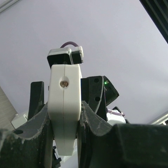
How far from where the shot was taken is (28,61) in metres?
0.831

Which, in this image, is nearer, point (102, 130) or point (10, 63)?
point (102, 130)

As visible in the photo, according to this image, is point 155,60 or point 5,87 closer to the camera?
point 5,87

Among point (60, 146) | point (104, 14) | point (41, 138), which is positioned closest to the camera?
point (41, 138)

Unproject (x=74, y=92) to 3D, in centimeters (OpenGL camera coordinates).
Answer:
(-0.5, -0.5, -8.9)

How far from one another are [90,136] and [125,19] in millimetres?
923

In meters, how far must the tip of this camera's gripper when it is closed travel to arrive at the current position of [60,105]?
0.064

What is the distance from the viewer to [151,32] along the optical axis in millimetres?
889

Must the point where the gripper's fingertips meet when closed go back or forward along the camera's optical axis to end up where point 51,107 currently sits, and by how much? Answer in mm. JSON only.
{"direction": "back", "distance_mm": 64}

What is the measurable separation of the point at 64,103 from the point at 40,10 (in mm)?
898

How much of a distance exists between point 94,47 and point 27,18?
1.359 feet

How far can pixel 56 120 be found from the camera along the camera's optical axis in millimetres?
94

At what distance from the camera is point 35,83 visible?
26.4 centimetres

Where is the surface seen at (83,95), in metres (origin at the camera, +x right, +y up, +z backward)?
(-0.002, -0.018, -0.252)

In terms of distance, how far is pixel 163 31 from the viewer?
2421 mm

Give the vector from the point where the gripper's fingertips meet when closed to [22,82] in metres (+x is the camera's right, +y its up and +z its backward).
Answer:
(-0.333, 0.026, -0.678)

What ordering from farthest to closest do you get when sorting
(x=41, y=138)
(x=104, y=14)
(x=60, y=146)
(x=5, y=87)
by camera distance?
(x=104, y=14) > (x=5, y=87) > (x=60, y=146) > (x=41, y=138)

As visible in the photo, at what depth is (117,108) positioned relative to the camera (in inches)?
23.68

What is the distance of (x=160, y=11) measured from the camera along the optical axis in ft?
7.970

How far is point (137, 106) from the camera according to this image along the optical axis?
88.1 cm

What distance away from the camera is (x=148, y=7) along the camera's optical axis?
8.058 feet

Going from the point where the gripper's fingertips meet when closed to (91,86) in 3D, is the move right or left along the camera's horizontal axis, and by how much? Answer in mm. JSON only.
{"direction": "right", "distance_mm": 27}

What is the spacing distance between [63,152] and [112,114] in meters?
0.359

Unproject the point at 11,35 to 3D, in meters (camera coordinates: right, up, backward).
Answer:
(-0.414, 0.278, -0.823)

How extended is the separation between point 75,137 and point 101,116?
0.115 metres

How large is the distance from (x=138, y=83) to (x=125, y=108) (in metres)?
0.160

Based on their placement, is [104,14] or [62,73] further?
[104,14]
